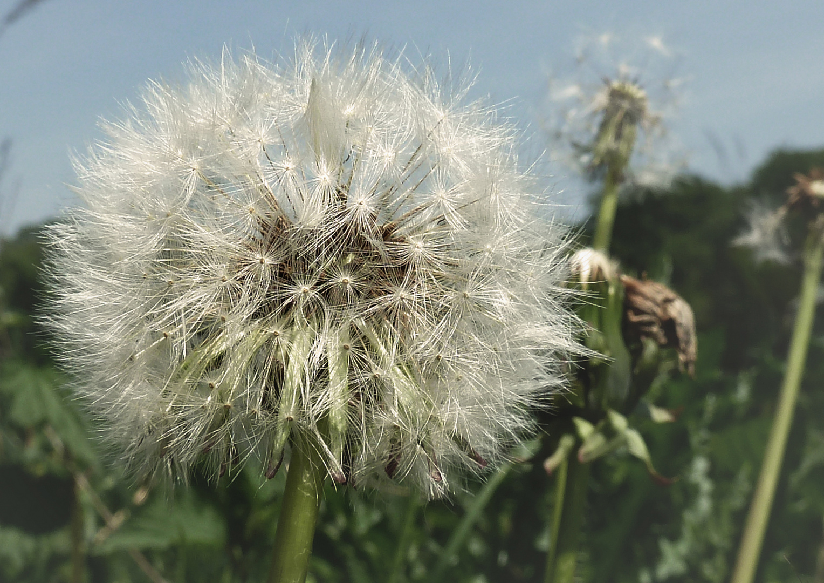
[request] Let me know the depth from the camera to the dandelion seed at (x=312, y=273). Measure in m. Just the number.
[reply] 0.09
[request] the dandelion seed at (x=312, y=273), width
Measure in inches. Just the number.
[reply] 2
